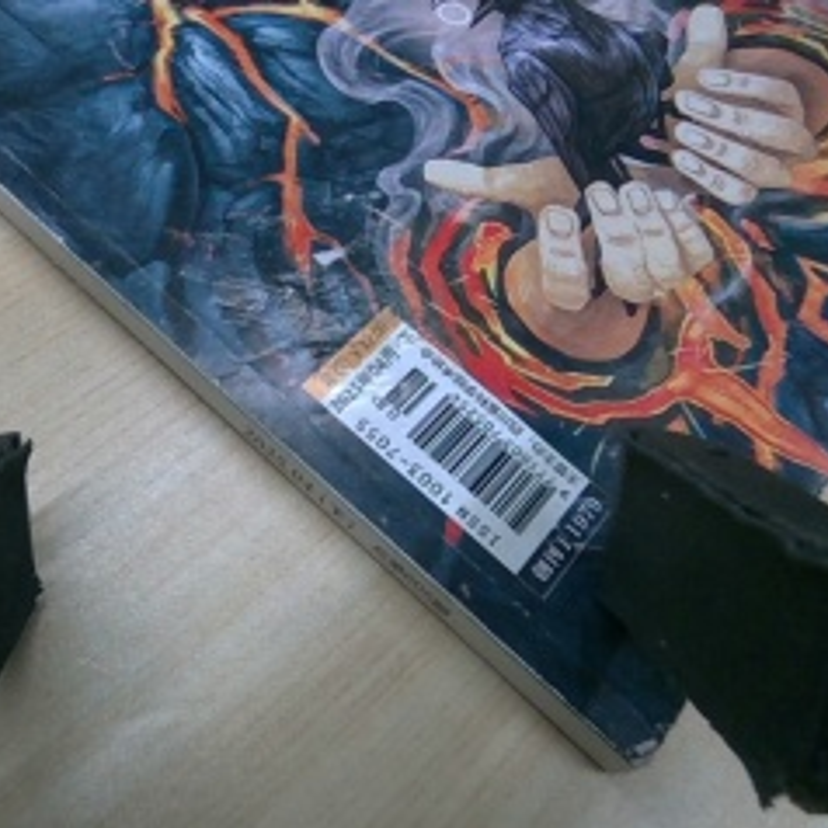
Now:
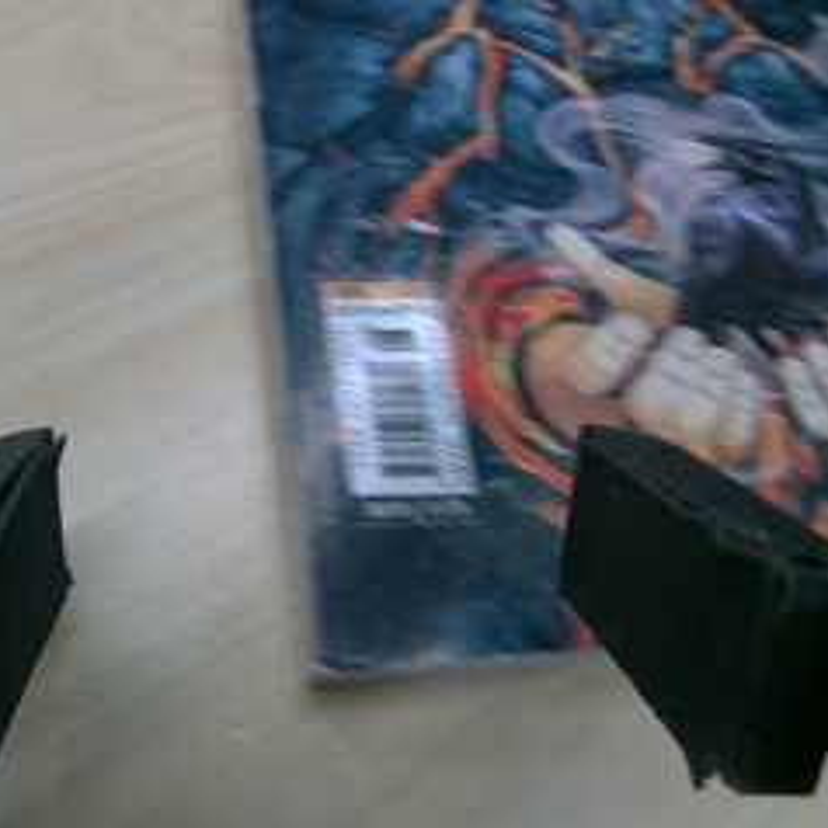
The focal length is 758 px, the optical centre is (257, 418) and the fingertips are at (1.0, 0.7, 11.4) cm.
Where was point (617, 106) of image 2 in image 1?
[362, 10]
